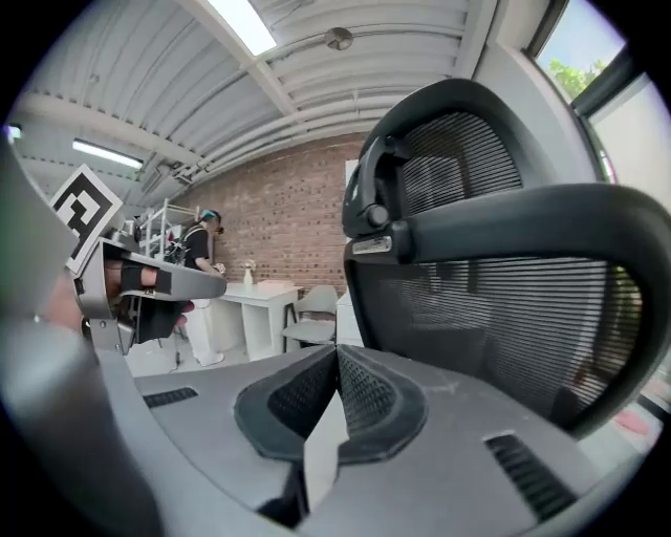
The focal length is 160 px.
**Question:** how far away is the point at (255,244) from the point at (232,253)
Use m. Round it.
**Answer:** About 0.46 m.

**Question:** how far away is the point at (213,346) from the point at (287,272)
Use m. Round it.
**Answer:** About 1.18 m.

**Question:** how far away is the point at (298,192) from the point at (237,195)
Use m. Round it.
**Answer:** About 1.03 m.

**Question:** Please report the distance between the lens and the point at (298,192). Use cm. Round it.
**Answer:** About 175 cm.

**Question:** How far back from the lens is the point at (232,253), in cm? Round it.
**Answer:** About 202 cm.

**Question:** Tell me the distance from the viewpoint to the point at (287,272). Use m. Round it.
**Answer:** About 1.81 m.

